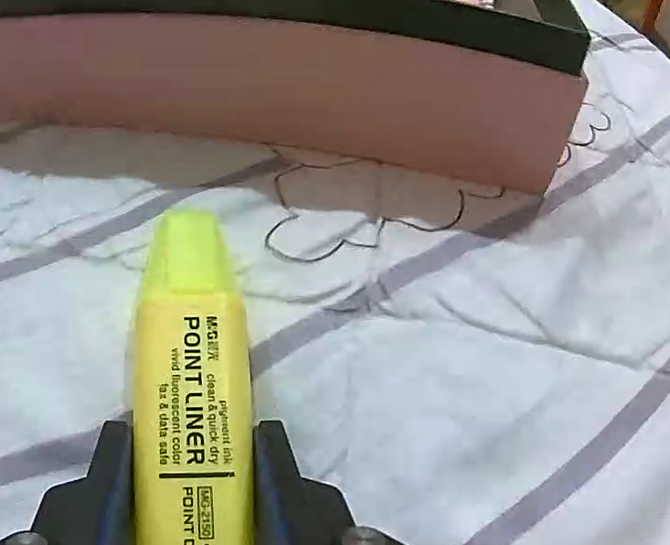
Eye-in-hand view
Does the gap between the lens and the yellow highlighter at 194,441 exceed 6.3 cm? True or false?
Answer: True
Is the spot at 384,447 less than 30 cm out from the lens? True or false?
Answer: True
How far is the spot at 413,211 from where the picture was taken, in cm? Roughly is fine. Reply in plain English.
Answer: The spot at 413,211 has a depth from the camera of 16 cm.
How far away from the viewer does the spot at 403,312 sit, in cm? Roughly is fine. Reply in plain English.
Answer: The distance from the camera to the spot at 403,312 is 14 cm.
